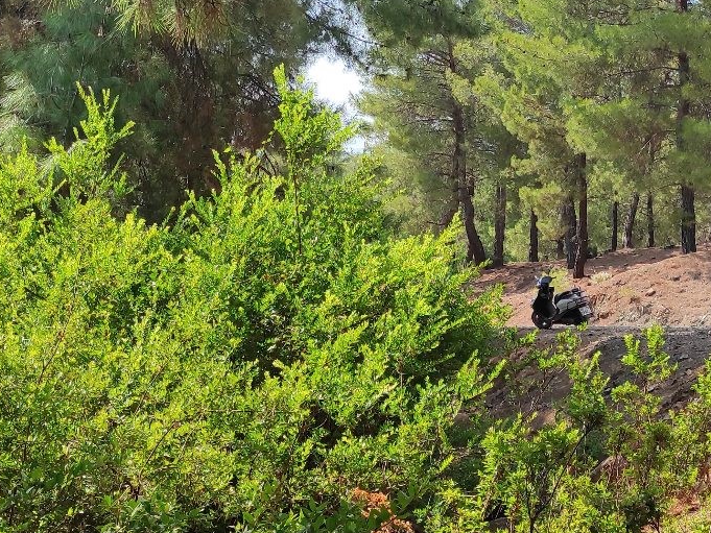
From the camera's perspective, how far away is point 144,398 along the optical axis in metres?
4.13

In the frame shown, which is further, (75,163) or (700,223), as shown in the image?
(700,223)

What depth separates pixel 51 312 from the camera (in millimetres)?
4719

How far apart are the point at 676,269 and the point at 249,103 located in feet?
44.3

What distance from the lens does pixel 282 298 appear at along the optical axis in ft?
21.5

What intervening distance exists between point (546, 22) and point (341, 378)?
769 inches

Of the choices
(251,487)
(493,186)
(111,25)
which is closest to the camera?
(251,487)

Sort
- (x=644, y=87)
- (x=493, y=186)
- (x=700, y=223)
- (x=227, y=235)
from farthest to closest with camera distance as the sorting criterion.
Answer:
(x=700, y=223), (x=493, y=186), (x=644, y=87), (x=227, y=235)

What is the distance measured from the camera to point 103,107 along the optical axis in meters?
10.3

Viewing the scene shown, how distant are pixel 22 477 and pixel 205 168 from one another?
872 centimetres

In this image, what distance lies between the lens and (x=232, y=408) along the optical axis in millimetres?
4101

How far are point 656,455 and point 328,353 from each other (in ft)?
5.56

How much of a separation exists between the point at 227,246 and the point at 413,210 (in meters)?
25.0

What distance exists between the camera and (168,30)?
5.10 meters

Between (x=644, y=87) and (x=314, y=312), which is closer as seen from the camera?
(x=314, y=312)

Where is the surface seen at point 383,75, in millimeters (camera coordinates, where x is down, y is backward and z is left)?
(-2818, -14892, -446)

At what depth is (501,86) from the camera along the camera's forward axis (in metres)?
26.1

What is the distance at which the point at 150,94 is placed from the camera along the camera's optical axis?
11672 mm

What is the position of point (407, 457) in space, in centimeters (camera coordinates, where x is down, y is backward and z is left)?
(81, -409, -22)

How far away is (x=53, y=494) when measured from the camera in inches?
133

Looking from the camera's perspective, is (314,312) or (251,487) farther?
(314,312)

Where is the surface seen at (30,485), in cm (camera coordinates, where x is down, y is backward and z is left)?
(74, -332, 108)

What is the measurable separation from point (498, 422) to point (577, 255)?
2182cm
